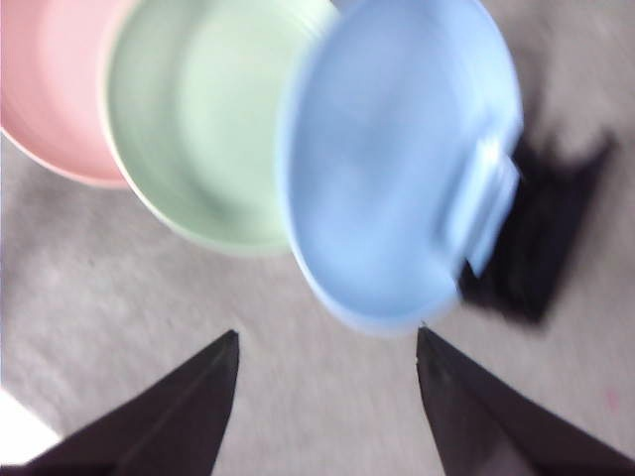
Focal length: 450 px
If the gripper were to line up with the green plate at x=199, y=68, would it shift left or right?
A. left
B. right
A
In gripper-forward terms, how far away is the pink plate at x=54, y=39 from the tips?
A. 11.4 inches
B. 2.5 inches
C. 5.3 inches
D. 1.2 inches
A
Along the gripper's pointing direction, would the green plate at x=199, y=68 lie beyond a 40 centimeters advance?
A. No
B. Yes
A
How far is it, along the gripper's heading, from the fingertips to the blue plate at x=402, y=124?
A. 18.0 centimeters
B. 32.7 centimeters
A
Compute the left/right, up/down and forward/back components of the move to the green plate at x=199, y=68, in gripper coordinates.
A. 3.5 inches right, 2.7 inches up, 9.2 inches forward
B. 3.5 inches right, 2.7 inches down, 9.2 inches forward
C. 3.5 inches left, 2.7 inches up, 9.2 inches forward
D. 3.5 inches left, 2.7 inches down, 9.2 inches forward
C
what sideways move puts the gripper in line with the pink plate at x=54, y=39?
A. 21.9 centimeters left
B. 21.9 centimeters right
A
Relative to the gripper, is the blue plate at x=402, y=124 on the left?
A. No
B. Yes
A
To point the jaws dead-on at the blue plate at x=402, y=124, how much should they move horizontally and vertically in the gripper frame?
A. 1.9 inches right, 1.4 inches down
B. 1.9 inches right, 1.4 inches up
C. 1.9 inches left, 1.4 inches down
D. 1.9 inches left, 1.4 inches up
B
